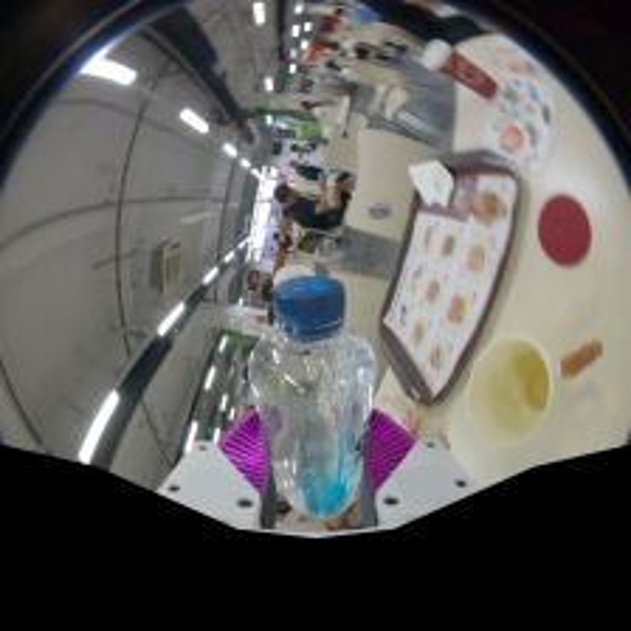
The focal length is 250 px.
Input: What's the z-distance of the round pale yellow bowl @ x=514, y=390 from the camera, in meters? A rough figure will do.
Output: 0.17 m
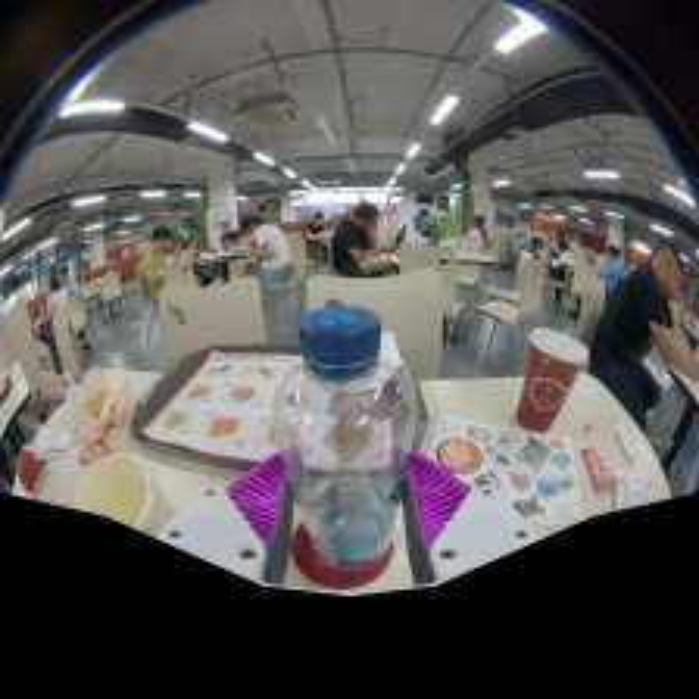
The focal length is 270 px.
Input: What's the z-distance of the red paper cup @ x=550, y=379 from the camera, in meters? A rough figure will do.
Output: 0.26 m
